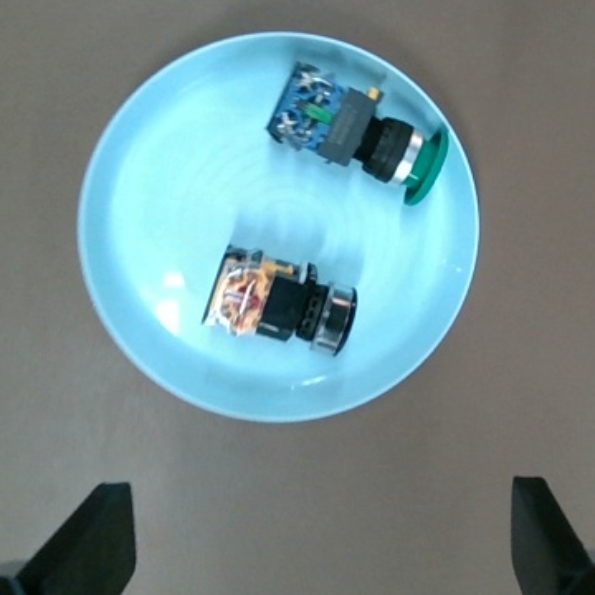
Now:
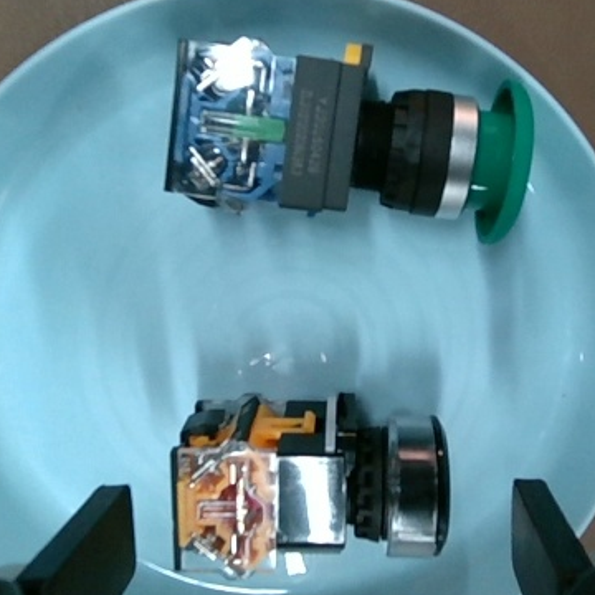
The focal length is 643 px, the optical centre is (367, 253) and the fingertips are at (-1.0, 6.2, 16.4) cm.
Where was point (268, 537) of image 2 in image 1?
[255, 319]
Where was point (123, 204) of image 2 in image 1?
[223, 127]
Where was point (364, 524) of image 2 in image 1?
[305, 326]
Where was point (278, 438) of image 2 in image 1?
[274, 271]
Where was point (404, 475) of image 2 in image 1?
[332, 310]
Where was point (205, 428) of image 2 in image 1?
[236, 255]
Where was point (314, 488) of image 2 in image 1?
[287, 300]
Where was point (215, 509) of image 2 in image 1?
[232, 296]
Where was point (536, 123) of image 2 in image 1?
[448, 153]
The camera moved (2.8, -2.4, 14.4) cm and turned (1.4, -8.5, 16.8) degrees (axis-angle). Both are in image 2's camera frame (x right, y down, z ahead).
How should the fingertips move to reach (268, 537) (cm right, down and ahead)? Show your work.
Same point in image 1: (255, 319)
Lens distortion: small
With the camera's turn undone = (255, 319) rotated by (-1.4, 8.5, -16.8) degrees = (376, 349)
Shift in y = 349 - 537 = -188 px
Pixels from centre = 349 - 253 = 96 px
Depth = (focal length · move down - pixels from centre · move ahead) / shift = (643 · (-2.4) - 96 · 14.4) / (-188) = (-1543.2 - 1382.4) / (-188) = -2925.6 / (-188) = 15.6 cm
Right of the camera = (x - centre x) · depth / focal length = (268 - 367) · 15.6 / 643 = -2.4 cm
Down from the camera = (y - centre y) · depth / focal length = (537 - 253) · 15.6 / 643 = 6.9 cm
Offset = (right, down, depth) - fingertips = (-2.4, 6.9, 15.6) - (-1.0, 6.2, 16.4) = (-1.4, 0.7, -0.8) cm
Between the fingers? yes
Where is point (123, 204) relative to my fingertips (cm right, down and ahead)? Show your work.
Same point in image 1: (223, 127)
Lens distortion: small
With the camera's turn undone = (223, 127) rotated by (-1.4, 8.5, -16.8) degrees = (293, 178)
Shift in x = 293 - 123 = 170 px
Pixels from centre = 293 - 367 = -74 px
Depth = (focal length · move right - pixels from centre · move ahead) / shift = (643 · 2.8 - (-74) · 14.4) / 170 = (1800.4 - (-1065.6)) / 170 = 2866 / 170 = 16.9 cm
Right of the camera = (x - centre x) · depth / focal length = (123 - 367) · 16.9 / 643 = -6.4 cm
Down from the camera = (y - centre y) · depth / focal length = (204 - 253) · 16.9 / 643 = -1.3 cm
Offset = (right, down, depth) - fingertips = (-6.4, -1.3, 16.9) - (-1.0, 6.2, 16.4) = (-5.4, -7.5, 0.5) cm
Between the fingers? no
